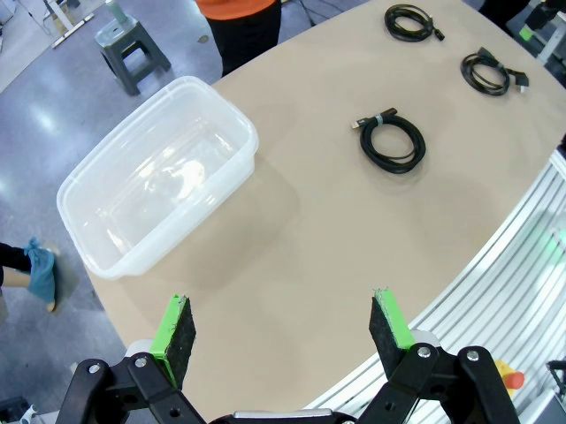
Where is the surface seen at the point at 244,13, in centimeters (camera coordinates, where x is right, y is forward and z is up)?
(-10.2, 76.0, 56.8)

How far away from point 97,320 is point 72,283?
270 millimetres

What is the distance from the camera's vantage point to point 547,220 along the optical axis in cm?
62.2

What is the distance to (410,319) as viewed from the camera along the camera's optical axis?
46.6 cm

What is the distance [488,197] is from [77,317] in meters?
1.81

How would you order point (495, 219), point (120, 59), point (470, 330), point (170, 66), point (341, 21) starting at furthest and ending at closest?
point (170, 66), point (120, 59), point (341, 21), point (470, 330), point (495, 219)

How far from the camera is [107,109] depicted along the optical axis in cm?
179.4

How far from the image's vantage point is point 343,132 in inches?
22.66

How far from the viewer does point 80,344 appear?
4.457 ft

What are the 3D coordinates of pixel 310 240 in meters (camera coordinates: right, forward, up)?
(0.048, 0.520, -0.036)

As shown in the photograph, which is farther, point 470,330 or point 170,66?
point 170,66

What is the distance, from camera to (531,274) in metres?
0.59

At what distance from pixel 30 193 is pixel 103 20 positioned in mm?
1680

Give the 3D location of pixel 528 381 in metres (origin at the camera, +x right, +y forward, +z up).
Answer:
(0.581, 0.519, -0.383)

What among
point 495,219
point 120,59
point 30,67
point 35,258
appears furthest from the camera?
point 30,67

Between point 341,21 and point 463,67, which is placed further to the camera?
point 341,21

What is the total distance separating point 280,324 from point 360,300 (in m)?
0.13

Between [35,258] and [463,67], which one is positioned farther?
[35,258]

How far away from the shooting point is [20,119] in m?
1.90

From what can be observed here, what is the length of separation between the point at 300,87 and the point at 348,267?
371mm

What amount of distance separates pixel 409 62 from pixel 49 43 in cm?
325.2

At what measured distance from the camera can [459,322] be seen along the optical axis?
58.4cm

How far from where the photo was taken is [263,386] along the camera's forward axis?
0.46m
